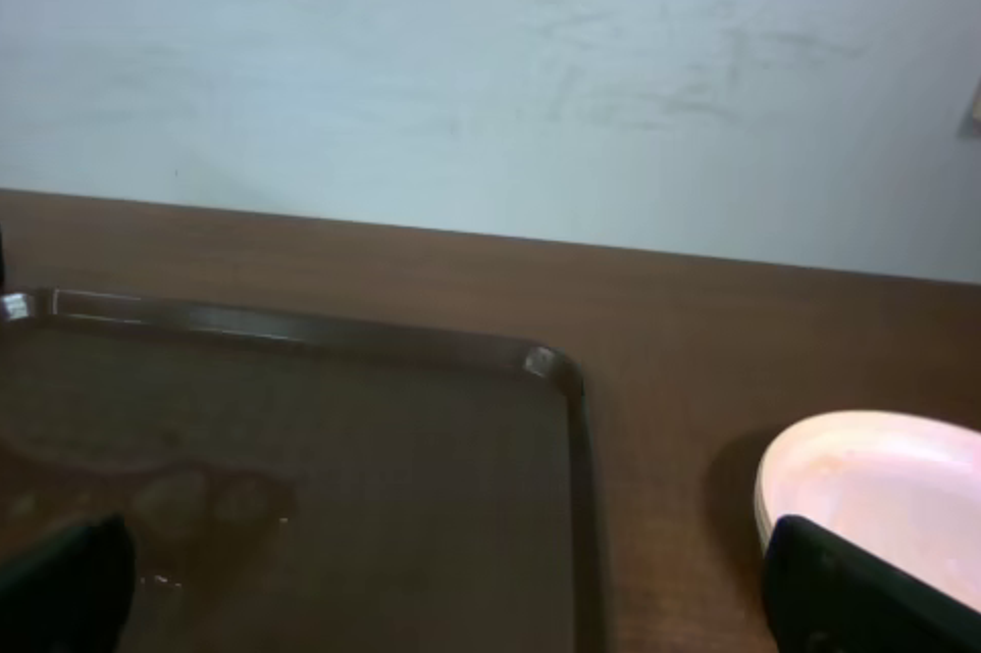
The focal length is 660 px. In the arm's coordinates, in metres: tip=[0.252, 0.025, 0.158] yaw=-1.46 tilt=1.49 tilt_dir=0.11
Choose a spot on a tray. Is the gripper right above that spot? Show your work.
Tray: pixel (306, 325)
Spot straight below the gripper: below the image
Error right in the image ≈ -0.088 m
Error up in the image ≈ 0.314 m
Image right, in the arm's axes = (cos(yaw), sin(yaw)) = (cos(-1.46), sin(-1.46)) = (0.111, -0.994)
Image up, in the arm's axes = (-sin(yaw), cos(yaw)) = (0.994, 0.111)
Move = error right × image right + error up × image up = -0.088 × (0.111, -0.994) + 0.314 × (0.994, 0.111) = (0.302, 0.122) m
Target = tip + move = (0.252, 0.025) + (0.302, 0.122) = (0.554, 0.147) m
Length of the move = √(0.302² + 0.122²) = 0.326 m
Lined up (within 0.02 m)? 0.326 ≥ 0.02, so no
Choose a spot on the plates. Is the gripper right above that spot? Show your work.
Plates: pixel (941, 511)
Spot straight below the gripper: below the image
Error right in the image ≈ 0.254 m
Error up in the image ≈ 0.172 m
Image right, in the arm's axes = (cos(yaw), sin(yaw)) = (cos(-1.46), sin(-1.46)) = (0.111, -0.994)
Image up, in the arm's axes = (-sin(yaw), cos(yaw)) = (0.994, 0.111)
Move = error right × image right + error up × image up = 0.254 × (0.111, -0.994) + 0.172 × (0.994, 0.111) = (0.199, -0.233) m
Target = tip + move = (0.252, 0.025) + (0.199, -0.233) = (0.451, -0.208) m
Length of the move = √(0.199² + (-0.233)²) = 0.306 m
Lined up (within 0.02 m)? 0.306 ≥ 0.02, so no
